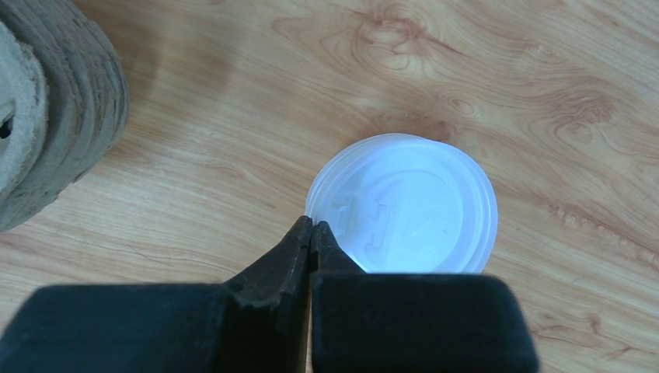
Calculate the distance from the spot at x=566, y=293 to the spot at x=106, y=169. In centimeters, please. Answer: 30.1
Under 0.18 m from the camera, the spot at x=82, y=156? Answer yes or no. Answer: Yes.
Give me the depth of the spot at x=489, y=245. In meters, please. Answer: 0.185
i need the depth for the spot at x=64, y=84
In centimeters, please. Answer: 9.9
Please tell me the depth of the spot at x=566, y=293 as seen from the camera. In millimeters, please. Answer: 227
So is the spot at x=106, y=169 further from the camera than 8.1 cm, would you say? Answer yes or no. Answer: Yes.
